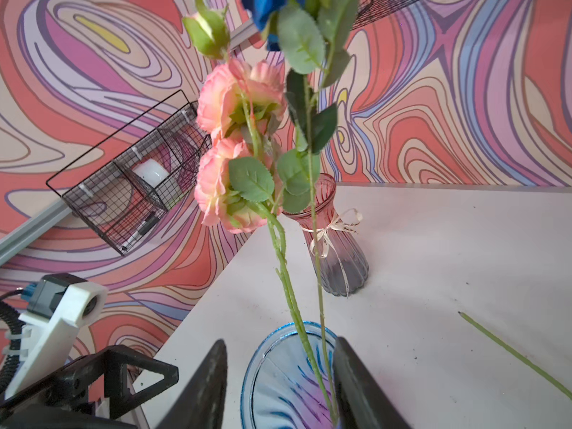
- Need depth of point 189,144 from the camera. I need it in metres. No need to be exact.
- 0.65 metres.
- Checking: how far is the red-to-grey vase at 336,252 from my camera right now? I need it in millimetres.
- 414 millimetres.
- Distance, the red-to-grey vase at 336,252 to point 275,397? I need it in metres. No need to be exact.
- 0.24 metres.
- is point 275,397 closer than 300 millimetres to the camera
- Yes.
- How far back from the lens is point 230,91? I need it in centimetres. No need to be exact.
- 17 centimetres.
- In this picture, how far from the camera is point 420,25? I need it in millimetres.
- 445 millimetres.
